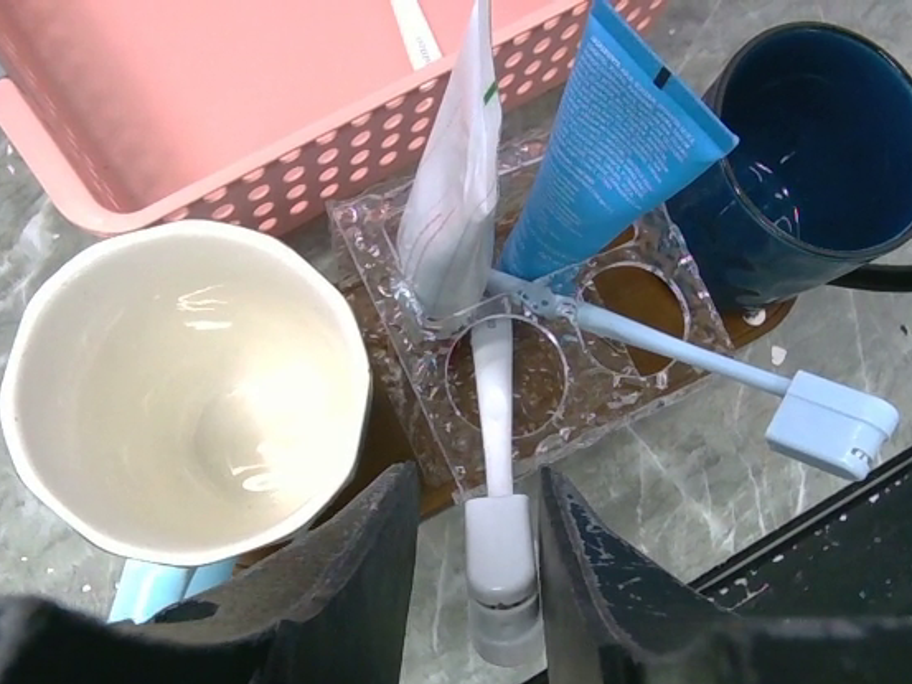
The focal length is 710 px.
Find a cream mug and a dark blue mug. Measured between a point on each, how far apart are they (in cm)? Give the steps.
Cream mug: at (182, 412), depth: about 22.1 cm
Dark blue mug: at (817, 149), depth: about 29.7 cm
Offset across the image: about 25.6 cm
Depth offset = 29.7 - 22.1 = 7.6 cm
Straight-line distance = sqrt(offset across the image^2 + depth offset^2) = sqrt(25.6^2 + 7.6^2) = 26.7 cm
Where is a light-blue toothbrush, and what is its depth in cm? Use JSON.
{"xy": [709, 363], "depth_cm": 21.5}
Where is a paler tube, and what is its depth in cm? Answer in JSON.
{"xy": [454, 182], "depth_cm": 15.8}
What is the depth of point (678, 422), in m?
0.338
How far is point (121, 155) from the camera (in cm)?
30.9
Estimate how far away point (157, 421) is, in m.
0.208
